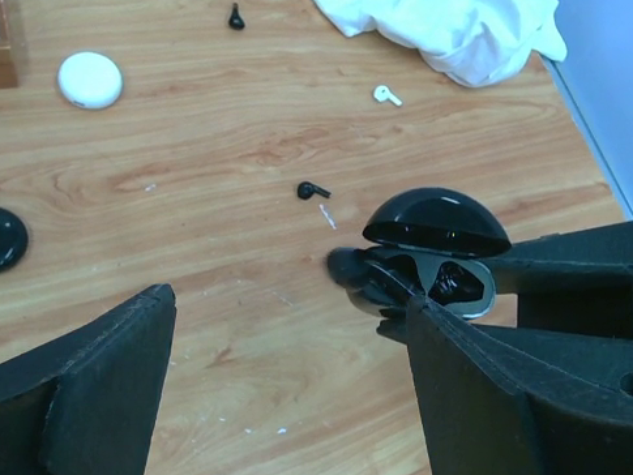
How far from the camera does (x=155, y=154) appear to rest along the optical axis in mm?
421

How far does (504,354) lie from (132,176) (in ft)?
1.201

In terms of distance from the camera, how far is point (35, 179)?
1.237 feet

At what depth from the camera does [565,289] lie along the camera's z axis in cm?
20.2

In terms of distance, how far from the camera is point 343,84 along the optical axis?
20.66 inches

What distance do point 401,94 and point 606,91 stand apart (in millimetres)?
339

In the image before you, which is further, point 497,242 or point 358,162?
point 358,162

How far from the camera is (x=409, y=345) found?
14.5cm

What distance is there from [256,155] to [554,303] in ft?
0.993

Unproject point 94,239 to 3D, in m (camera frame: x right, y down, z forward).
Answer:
(-0.169, 0.001, 0.378)

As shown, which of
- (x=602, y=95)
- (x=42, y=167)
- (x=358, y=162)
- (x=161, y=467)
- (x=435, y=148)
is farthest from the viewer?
(x=602, y=95)

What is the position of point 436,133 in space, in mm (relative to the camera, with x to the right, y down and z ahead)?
(127, -110, 549)

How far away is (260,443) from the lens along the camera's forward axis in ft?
1.224

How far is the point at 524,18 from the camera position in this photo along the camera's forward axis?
1.698ft

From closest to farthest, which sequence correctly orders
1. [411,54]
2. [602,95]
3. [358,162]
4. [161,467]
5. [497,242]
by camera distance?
[497,242] → [161,467] → [358,162] → [411,54] → [602,95]

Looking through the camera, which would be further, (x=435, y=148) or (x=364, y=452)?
(x=435, y=148)

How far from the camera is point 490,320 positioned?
0.494 meters

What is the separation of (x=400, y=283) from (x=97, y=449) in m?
0.101

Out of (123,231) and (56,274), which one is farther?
(123,231)

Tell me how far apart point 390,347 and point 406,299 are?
0.290 metres

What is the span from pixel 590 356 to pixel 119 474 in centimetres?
14.2

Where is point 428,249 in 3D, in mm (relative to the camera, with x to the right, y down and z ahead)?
(36, 4, 168)

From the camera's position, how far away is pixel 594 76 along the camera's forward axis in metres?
0.710
